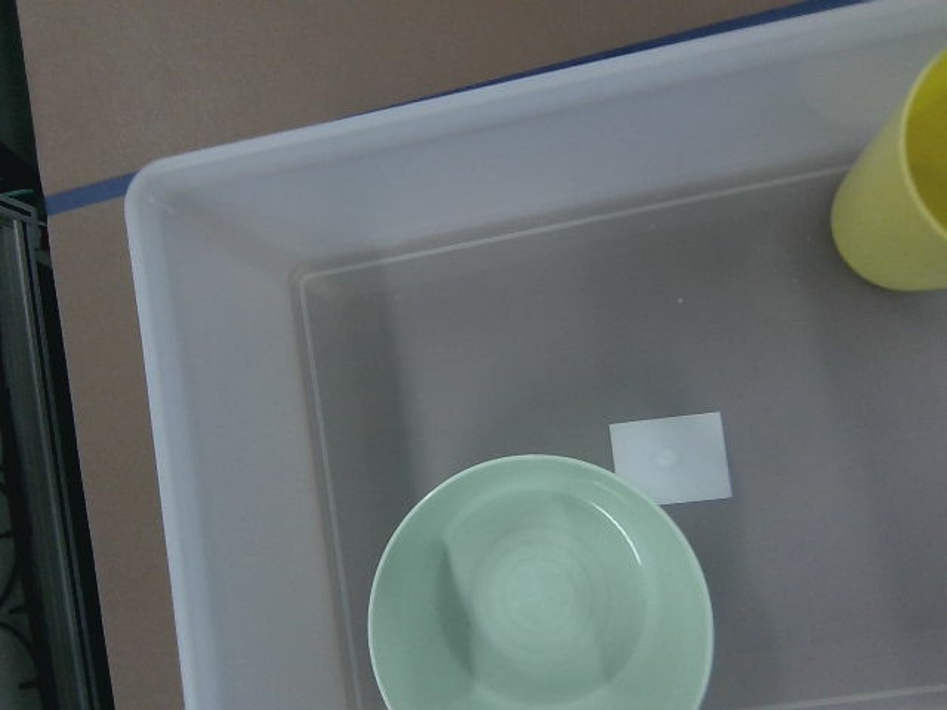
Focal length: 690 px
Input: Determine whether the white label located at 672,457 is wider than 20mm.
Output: yes
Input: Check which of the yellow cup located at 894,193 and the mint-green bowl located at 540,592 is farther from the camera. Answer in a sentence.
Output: It would be the mint-green bowl.
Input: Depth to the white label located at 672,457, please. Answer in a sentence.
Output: I'd estimate 280mm.
